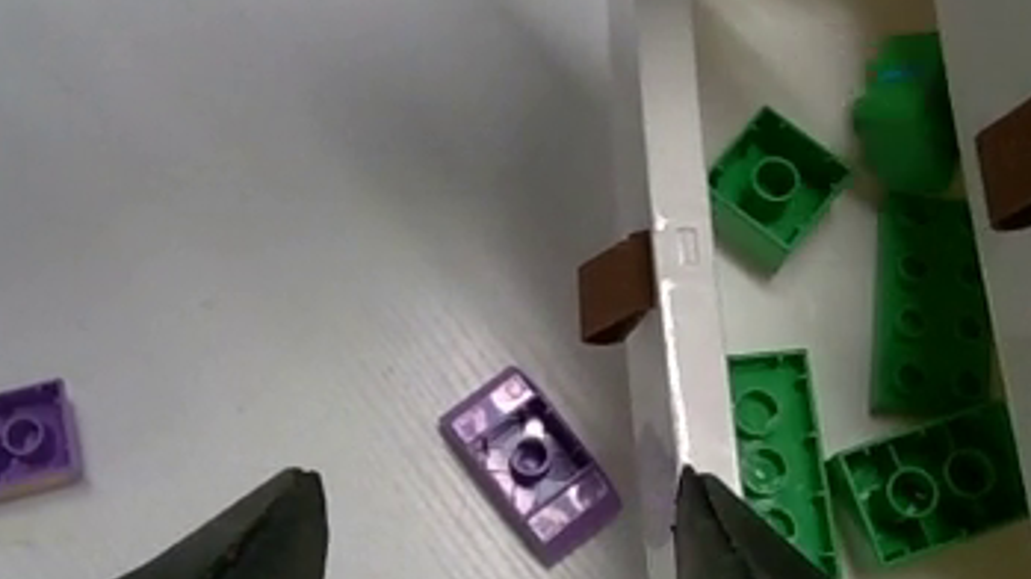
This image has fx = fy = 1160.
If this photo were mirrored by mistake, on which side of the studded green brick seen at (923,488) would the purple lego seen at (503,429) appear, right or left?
right
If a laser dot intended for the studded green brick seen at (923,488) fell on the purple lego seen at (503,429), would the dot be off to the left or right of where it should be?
left
